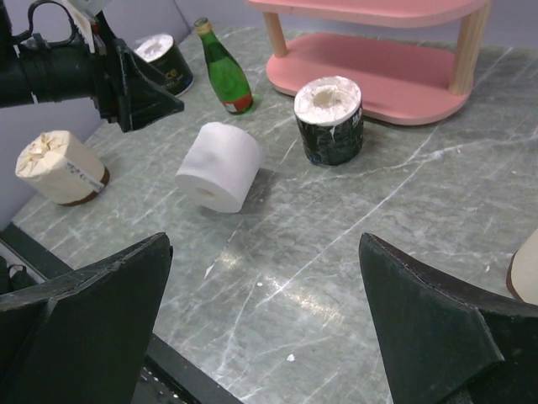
Operator: A tight bounding box around the green bottle at (229, 80) must grow to also include the cream-beige paper towel roll at (56, 164). Which side edge has to be pushed outward, the left or right one?
Robot: left
Operator: In a mirrored copy of this image, which would be further right, the white roll at (221, 164) or the cream-beige paper towel roll at (56, 164)?
Robot: the cream-beige paper towel roll
Operator: Ranked by vertical place in the image, with rank 1 nearest the top edge, which of the white roll at (221, 164) or the green bottle at (229, 80) has the lower-numbered rank?
Robot: the green bottle
